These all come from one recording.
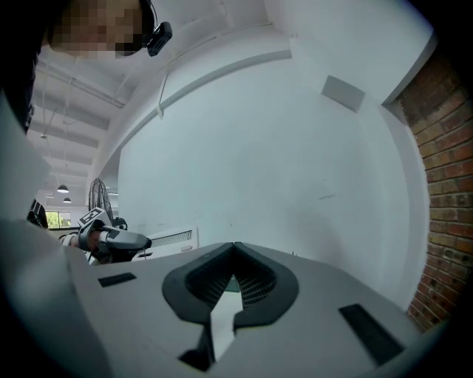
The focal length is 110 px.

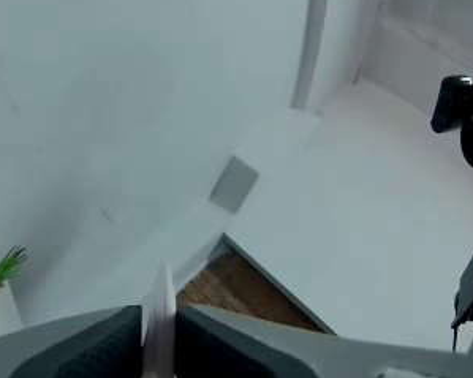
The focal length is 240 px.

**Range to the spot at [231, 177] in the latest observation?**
42.8 inches

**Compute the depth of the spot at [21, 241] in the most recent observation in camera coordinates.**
16.8 inches

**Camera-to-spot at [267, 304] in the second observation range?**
43.1 inches

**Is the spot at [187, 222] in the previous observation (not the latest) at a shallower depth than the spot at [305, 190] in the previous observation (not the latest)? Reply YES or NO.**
NO

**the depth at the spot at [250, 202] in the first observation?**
21.7 inches

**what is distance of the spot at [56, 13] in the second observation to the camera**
10.2 inches

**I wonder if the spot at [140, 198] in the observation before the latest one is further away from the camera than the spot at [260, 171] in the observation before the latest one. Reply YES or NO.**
YES

